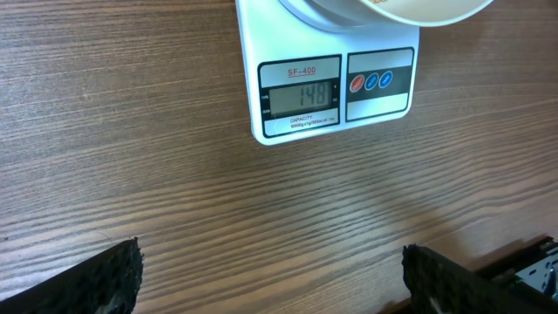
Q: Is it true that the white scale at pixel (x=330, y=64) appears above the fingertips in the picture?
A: Yes.
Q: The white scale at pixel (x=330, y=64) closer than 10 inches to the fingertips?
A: Yes.
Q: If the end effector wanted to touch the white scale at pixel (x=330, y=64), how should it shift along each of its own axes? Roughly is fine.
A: Right: 4 centimetres / up: 4 centimetres / forward: 15 centimetres.
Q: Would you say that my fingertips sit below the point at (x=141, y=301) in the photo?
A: No.
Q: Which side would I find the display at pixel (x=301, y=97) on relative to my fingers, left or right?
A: Right.
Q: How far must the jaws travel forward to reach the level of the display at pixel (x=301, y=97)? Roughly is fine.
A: 14 centimetres.
